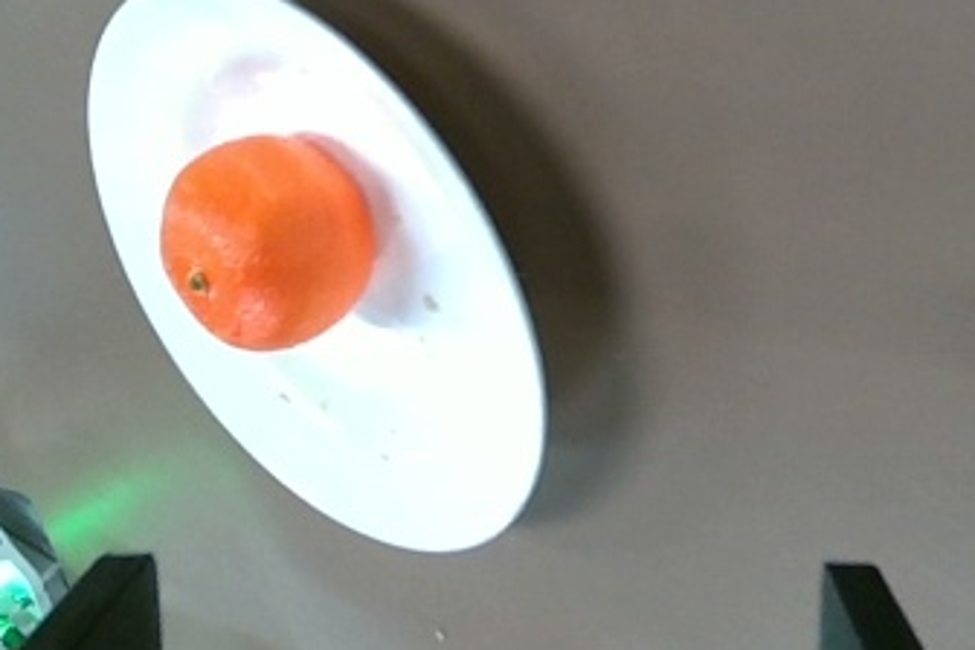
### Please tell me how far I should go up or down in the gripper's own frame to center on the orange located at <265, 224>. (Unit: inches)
Up by 1 in.

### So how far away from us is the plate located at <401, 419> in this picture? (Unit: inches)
17 in.

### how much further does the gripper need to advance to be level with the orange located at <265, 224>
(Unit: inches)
8 in.

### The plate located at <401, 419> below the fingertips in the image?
No.

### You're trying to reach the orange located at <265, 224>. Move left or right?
Left.

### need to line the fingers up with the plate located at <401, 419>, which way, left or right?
Left.

